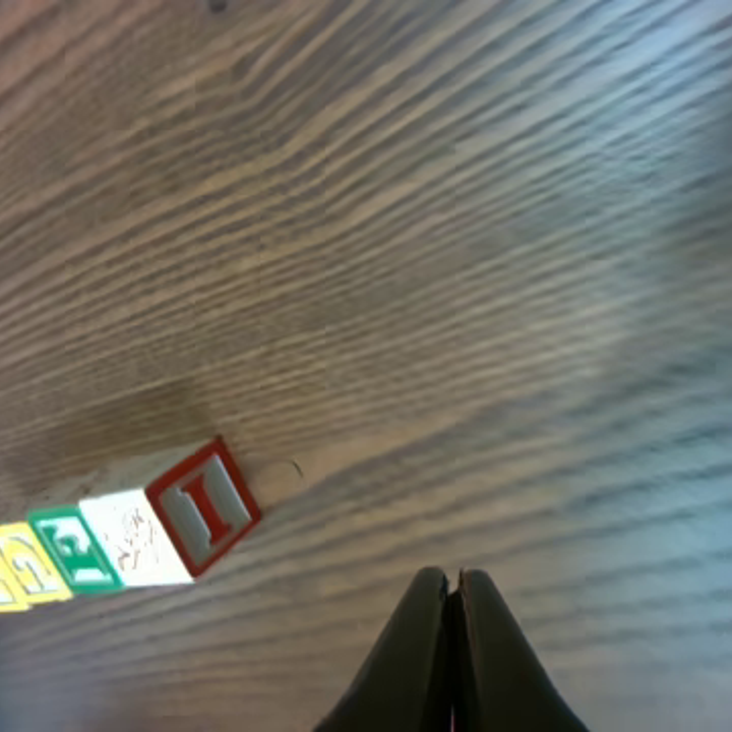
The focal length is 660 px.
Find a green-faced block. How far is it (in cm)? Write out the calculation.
Location: (59, 525)
Endpoints: (49, 509), (101, 592)
Span in pixels = √((101 - 49)² + (592 - 509)²) = 98 px
True span ≈ 2.9 cm
Distance = focal length × true span / span in pixels = 660 × 2.9 / 98 = 19.5 cm
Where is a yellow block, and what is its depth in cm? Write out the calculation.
Location: (15, 539)
Endpoints: (3, 525), (51, 600)
Span in pixels = √((51 - 3)² + (600 - 525)²) = 89 px
True span ≈ 2.9 cm
Distance = focal length × true span / span in pixels = 660 × 2.9 / 89 = 21.5 cm
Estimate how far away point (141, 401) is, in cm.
20.2
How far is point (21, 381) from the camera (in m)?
0.224
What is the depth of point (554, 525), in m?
0.156
